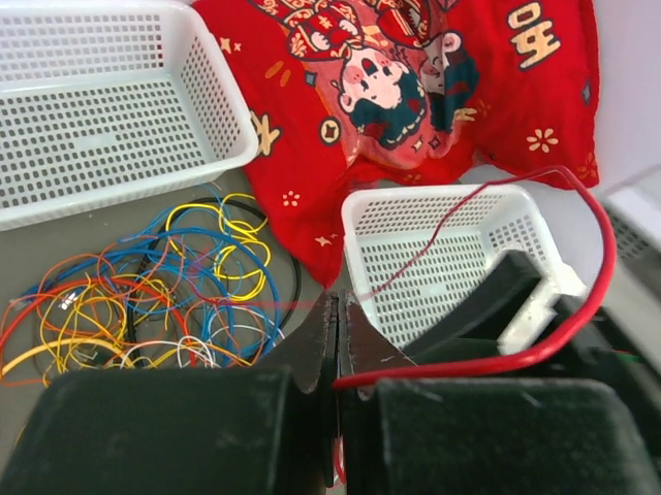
### What's the range from the camera to point (628, 169)?
59.8 cm

### What's the range from the camera to point (498, 227)?
70.1 cm

### What's the range from the camera to point (536, 98)?
56.0 cm

### What's the range from the camera to point (233, 203)?
57.9 cm

### What's the range from the camera to point (43, 140)?
51.3 cm

### What's the range from the camera to point (260, 99)?
53.5 cm

### Quick one: depth of point (49, 169)?
50.3 cm

